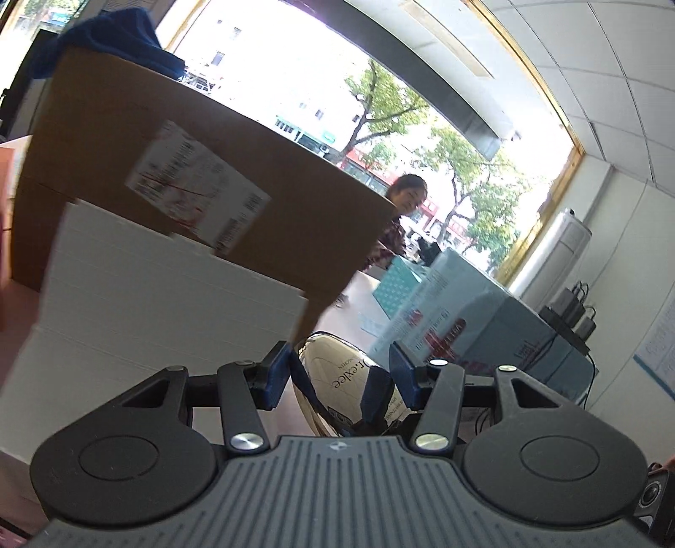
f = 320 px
is the camera less than 15 cm away from the white box near [168, 295]
Answer: no
Tell me the distance from the viewpoint to the large cardboard box near [202, 168]. (Unit: cm)
Answer: 26.2 cm or so.
I'd like the distance from the camera to the point at [225, 38]. (Unit: cm)
Answer: 243.0 cm.
